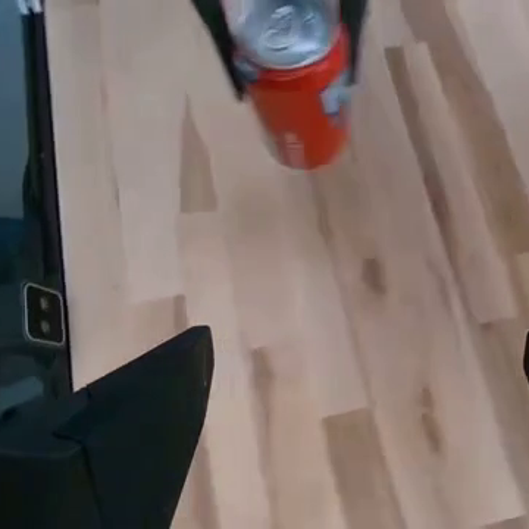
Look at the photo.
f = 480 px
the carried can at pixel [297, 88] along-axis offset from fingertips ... 17.7 cm
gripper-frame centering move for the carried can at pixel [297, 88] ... 3.1 cm to the left, 5.4 cm up
